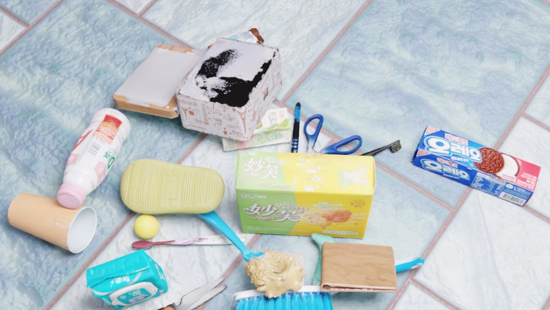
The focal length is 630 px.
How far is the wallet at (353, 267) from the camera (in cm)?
96.1
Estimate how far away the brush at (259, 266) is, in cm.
98.8
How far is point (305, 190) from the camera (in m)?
0.961
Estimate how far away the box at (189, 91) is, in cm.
110.8
